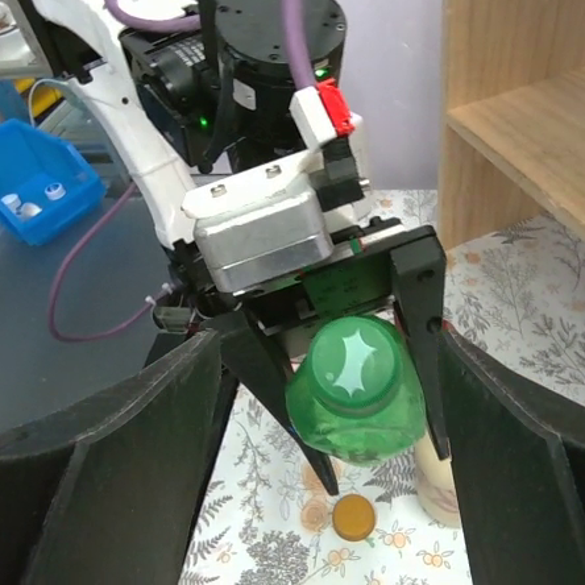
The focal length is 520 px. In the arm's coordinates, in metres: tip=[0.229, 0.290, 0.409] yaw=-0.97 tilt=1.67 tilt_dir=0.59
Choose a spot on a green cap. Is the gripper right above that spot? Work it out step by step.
Green cap: pixel (353, 355)
Going straight down, the gripper lands at: (331, 362)
Error right in the picture ≈ 0.007 m
Error up in the picture ≈ 0.001 m
Picture right, in the arm's axes = (cos(yaw), sin(yaw)) = (cos(-0.97), sin(-0.97)) = (0.565, -0.825)
Picture up, in the arm's axes = (-sin(yaw), cos(yaw)) = (0.825, 0.565)
Move = error right × picture right + error up × picture up = 0.007 × (0.565, -0.825) + 0.001 × (0.825, 0.565) = (0.005, -0.005) m
Target = tip + move = (0.229, 0.290) + (0.005, -0.005) = (0.234, 0.285) m
Length of the move = √(0.005² + (-0.005)²) = 0.007 m
Lined up (within 0.02 m)? 0.007 < 0.02, so yes
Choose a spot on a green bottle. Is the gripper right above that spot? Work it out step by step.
Green bottle: pixel (353, 397)
Going straight down, the gripper lands at: (331, 362)
Error right in the picture ≈ 0.007 m
Error up in the picture ≈ -0.008 m
Picture right, in the arm's axes = (cos(yaw), sin(yaw)) = (cos(-0.97), sin(-0.97)) = (0.565, -0.825)
Picture up, in the arm's axes = (-sin(yaw), cos(yaw)) = (0.825, 0.565)
Move = error right × picture right + error up × picture up = 0.007 × (0.565, -0.825) + (-0.008) × (0.825, 0.565) = (-0.003, -0.010) m
Target = tip + move = (0.229, 0.290) + (-0.003, -0.010) = (0.226, 0.280) m
Length of the move = √((-0.003)² + (-0.010)²) = 0.010 m
Lined up (within 0.02 m)? 0.010 < 0.02, so yes
